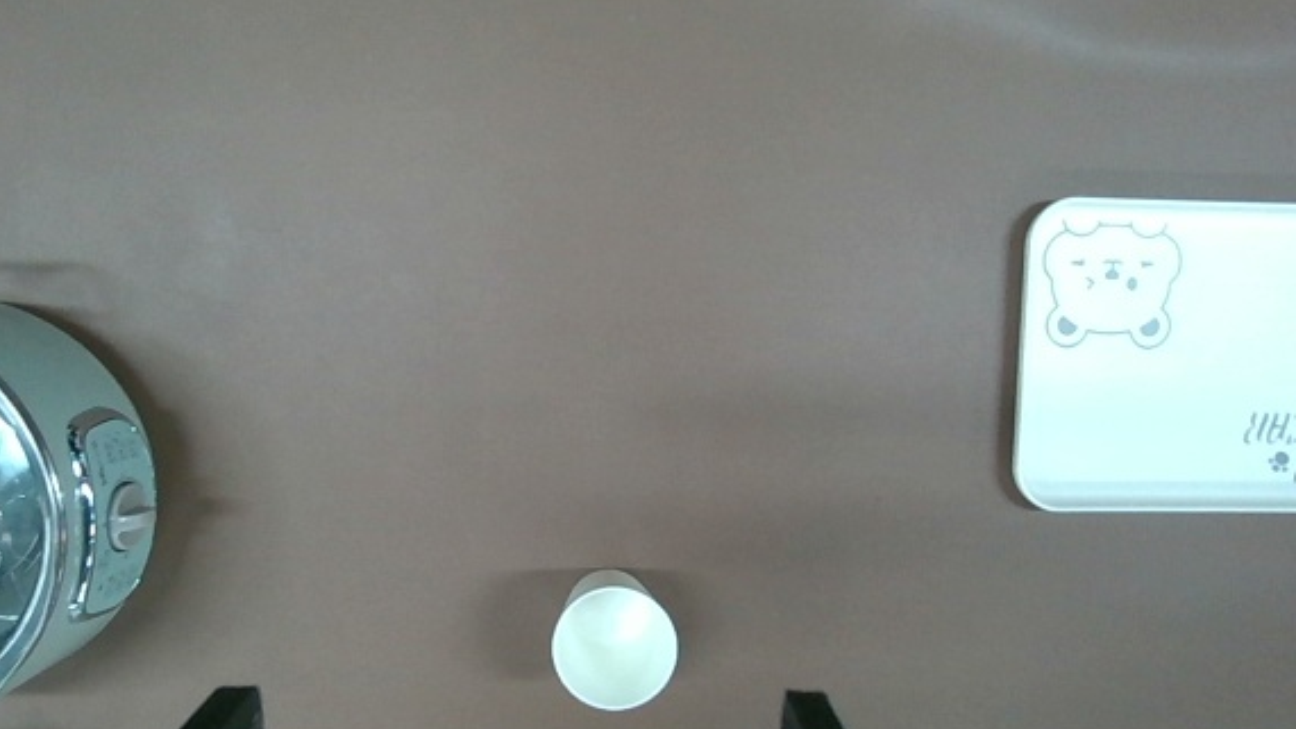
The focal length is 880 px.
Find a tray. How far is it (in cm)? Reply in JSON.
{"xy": [1185, 439], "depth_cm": 63.1}
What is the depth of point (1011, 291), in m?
0.619
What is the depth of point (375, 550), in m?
0.608
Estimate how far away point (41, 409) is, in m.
0.475
